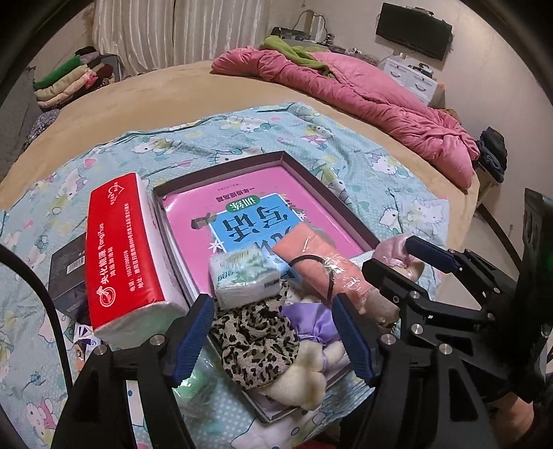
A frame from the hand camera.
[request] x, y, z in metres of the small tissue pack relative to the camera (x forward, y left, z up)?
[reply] (0.172, 0.025, -0.029)
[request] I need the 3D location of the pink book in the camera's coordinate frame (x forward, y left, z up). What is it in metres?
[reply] (0.286, 0.044, 0.041)
